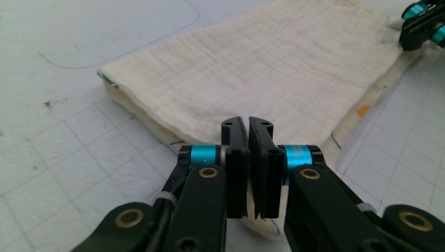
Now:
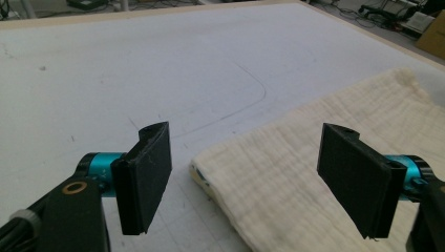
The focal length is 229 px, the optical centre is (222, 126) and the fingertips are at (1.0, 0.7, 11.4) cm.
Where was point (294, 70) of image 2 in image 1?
out of view
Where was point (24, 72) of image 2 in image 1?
out of view
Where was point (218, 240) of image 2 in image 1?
[142, 152]
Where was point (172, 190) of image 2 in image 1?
[91, 114]
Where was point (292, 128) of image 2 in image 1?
[209, 34]
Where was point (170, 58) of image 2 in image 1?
out of view
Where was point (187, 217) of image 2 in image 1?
[108, 136]
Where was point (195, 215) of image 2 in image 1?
[117, 133]
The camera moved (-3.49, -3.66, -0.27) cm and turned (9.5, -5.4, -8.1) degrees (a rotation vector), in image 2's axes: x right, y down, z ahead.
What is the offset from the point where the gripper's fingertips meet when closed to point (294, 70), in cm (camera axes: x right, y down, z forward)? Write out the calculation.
In image 1: out of view, so can't triangulate
Depth by eye ≈ 29.3 cm
Right of the camera = (x - centre x) * depth / focal length = (294 - 222) * 29.3 / 229 = 9.2 cm
Down from the camera = (y - centre y) * depth / focal length = (70 - 126) * 29.3 / 229 = -7.2 cm
Offset = (right, down, depth) - fingertips = (9.2, -7.2, 29.3) - (1.0, 0.7, 11.4) = (8.2, -7.9, 17.9) cm
Between the fingers? no
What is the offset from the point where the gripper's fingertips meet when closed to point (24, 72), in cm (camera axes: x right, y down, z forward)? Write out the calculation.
In image 1: out of view, so can't triangulate
Depth by eye ≈ 21.0 cm
Right of the camera ≈ -18.4 cm
Down from the camera ≈ -4.9 cm
Offset = (right, down, depth) - fingertips = (-18.4, -4.9, 21.0) - (1.0, 0.7, 11.4) = (-19.4, -5.6, 9.6) cm
Between the fingers? no
